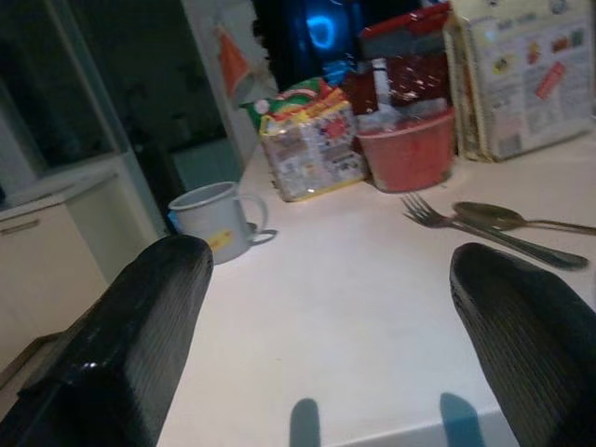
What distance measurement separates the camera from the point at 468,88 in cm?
47.5

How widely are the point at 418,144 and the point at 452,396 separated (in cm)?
31.7

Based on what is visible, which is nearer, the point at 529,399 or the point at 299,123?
the point at 529,399

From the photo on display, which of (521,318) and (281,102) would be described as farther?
(281,102)

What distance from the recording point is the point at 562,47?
0.437 metres

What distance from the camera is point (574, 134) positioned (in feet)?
1.561

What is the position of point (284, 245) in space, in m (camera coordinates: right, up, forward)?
(-0.019, -0.026, 0.440)

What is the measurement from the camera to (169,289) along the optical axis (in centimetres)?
7.5

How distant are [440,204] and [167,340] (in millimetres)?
391

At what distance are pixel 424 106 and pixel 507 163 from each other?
13.6 centimetres

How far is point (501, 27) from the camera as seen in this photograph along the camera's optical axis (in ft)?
1.402

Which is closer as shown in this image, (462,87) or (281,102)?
(462,87)

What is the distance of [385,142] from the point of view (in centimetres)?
45.9

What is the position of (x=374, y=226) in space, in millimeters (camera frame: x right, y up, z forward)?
(81, -5, 416)

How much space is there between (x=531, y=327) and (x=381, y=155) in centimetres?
42.3

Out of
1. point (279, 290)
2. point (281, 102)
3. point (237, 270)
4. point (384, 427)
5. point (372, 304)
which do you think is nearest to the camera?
point (384, 427)

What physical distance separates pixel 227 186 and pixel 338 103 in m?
0.209

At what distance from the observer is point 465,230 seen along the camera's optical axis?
347 mm

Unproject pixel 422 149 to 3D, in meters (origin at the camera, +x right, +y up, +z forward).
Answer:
(0.144, 0.087, 0.450)

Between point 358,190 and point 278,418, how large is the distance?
37.8 cm

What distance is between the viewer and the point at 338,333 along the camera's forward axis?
266mm

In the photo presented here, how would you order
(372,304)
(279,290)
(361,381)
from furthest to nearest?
(279,290)
(372,304)
(361,381)

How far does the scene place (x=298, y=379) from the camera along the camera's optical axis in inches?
9.31
